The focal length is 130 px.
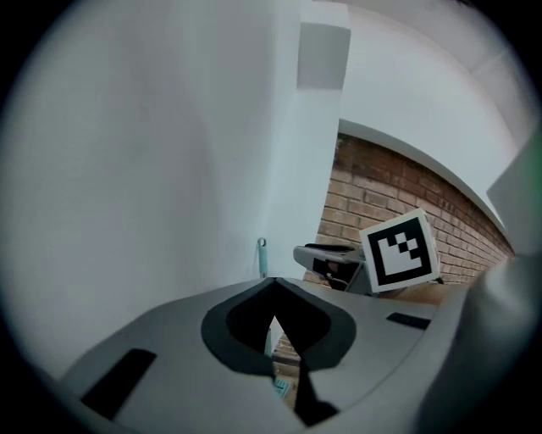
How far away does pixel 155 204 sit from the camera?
81mm

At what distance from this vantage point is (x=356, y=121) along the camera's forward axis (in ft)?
1.06

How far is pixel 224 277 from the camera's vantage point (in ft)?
0.70

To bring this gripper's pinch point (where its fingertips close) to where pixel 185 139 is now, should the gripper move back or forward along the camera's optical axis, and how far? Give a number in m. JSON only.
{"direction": "back", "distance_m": 0.021}

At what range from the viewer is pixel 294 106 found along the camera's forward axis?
0.32m

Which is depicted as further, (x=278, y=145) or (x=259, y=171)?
(x=278, y=145)

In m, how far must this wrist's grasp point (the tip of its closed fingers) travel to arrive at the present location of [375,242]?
0.10

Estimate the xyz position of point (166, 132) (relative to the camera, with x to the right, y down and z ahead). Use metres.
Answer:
(-0.081, -0.064, 0.071)

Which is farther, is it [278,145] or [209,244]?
[278,145]

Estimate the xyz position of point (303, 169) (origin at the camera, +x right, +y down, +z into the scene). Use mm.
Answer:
(86, -125, 330)

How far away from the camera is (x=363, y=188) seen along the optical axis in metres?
0.47

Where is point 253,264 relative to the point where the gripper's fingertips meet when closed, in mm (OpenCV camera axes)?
(-59, 84, 234)

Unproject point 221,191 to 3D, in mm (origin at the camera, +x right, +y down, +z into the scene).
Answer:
(-67, -33, 161)

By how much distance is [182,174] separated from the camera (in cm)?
9.9

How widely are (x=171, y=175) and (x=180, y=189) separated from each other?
0.02 metres

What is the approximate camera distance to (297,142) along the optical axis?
0.33 m

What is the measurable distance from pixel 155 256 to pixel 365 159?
27.07 inches

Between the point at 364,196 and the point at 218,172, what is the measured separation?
0.56m

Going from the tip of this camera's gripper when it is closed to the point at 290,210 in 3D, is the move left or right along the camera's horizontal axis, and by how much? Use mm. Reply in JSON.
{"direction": "right", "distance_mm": 41}

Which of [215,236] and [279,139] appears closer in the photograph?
[215,236]

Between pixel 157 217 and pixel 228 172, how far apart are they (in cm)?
10.6

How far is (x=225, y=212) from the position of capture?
18.2 centimetres

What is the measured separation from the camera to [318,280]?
0.53 metres

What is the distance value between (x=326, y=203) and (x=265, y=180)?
0.32m

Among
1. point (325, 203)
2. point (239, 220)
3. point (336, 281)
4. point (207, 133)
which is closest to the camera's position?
point (207, 133)

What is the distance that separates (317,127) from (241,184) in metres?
0.29

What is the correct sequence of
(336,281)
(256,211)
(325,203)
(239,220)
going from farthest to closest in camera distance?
(325,203) → (256,211) → (239,220) → (336,281)
